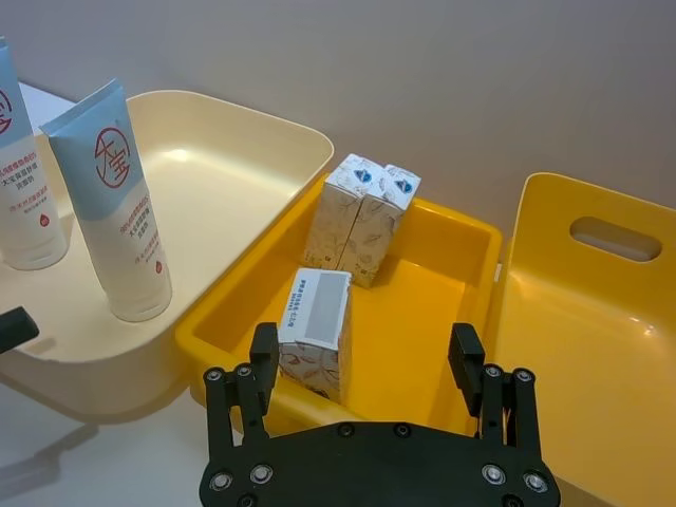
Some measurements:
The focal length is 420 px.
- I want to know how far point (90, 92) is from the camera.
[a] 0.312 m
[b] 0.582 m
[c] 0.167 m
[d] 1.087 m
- [b]
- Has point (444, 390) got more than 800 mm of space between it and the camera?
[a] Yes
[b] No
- [b]
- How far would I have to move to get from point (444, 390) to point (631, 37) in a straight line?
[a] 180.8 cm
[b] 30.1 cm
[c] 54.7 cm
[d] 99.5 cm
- [b]
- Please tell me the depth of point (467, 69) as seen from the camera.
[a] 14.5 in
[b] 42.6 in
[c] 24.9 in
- [a]
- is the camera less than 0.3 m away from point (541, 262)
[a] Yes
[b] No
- [b]
